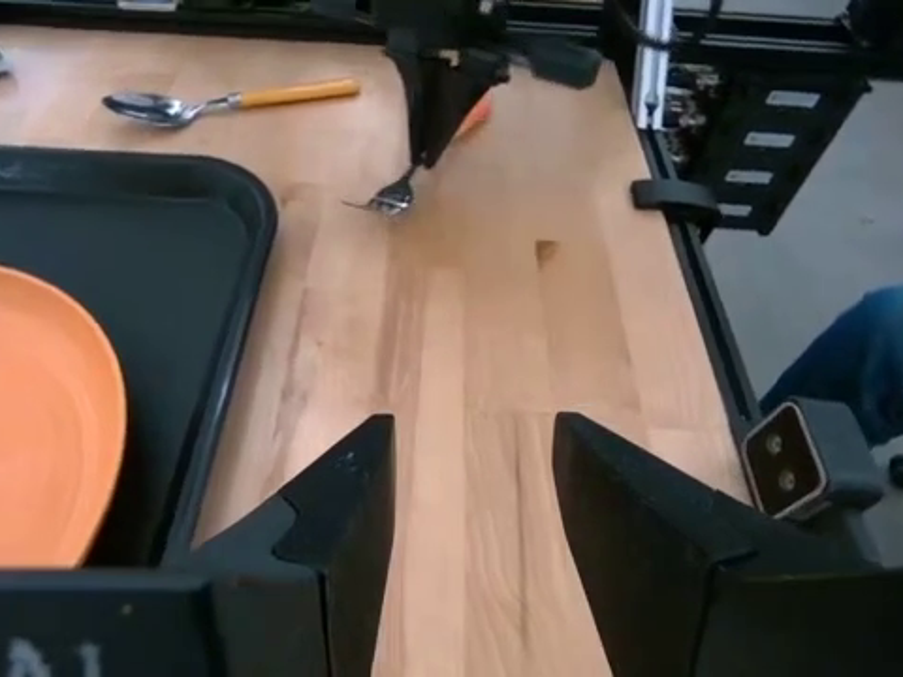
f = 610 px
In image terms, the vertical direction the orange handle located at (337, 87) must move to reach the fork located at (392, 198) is down.
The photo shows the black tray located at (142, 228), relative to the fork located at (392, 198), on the left.
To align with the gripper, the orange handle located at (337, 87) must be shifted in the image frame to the right.
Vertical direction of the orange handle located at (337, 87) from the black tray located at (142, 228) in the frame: up
